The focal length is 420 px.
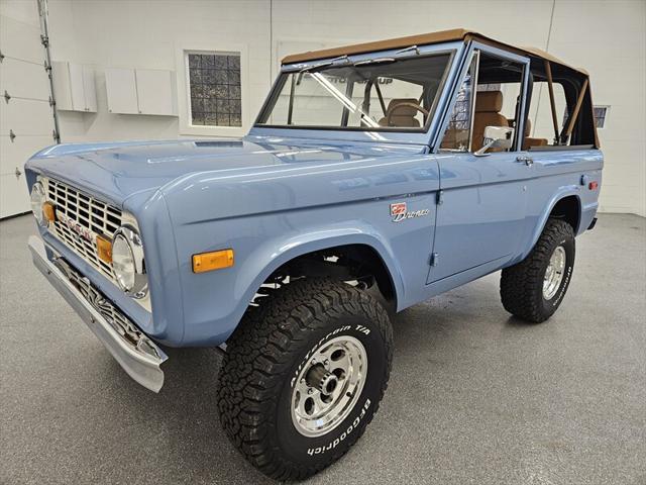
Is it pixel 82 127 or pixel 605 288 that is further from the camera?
pixel 82 127

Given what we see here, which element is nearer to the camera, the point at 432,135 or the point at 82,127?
the point at 432,135

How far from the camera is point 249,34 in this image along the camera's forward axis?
7309mm

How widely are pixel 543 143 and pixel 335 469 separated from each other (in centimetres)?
292

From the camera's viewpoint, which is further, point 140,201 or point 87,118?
point 87,118

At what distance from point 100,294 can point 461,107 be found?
6.03 feet

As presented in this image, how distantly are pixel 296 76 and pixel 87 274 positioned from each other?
178 cm

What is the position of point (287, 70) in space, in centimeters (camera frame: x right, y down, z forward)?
(-24, -114, 278)

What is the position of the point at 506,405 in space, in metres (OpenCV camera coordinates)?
(0.94, 0.84, 2.15)

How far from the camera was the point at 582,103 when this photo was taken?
127 inches

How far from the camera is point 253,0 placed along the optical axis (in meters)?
7.13

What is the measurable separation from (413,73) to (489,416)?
1822 millimetres

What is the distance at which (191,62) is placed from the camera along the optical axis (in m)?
7.53

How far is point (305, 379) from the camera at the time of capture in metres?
1.65

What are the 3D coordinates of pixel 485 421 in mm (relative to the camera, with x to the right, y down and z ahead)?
(781, 863, 2018)

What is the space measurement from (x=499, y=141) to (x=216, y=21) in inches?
265

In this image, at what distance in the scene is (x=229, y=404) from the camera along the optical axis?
1467 mm

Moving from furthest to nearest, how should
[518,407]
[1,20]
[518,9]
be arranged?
[518,9] → [1,20] → [518,407]

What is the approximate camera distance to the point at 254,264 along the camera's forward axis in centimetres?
132

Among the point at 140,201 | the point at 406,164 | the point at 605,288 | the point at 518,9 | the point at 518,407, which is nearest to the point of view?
the point at 140,201

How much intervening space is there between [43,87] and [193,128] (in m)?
2.38

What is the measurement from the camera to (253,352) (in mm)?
1439

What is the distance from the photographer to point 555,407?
7.04 ft
